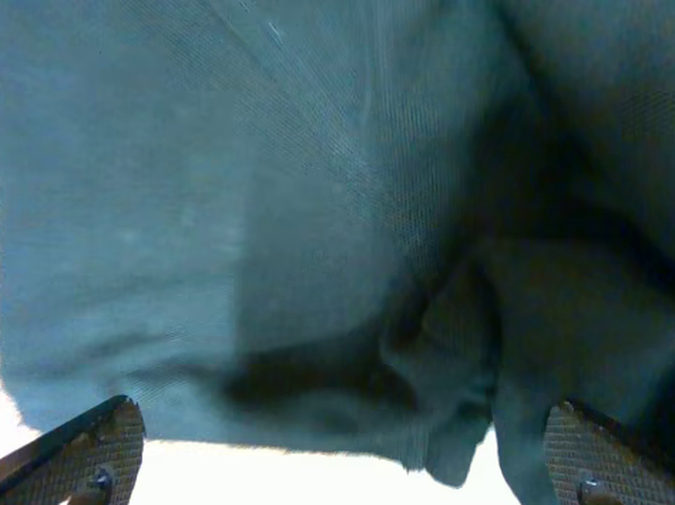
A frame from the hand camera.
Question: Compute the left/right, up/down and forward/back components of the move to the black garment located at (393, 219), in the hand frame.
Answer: Should be 13 mm right, 29 mm up and 43 mm forward.

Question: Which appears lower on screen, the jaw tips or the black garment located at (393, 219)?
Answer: In the 2D image, the jaw tips appear lower than the black garment located at (393, 219).

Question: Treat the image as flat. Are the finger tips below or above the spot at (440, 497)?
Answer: The finger tips appear above the spot at (440, 497) in the image.

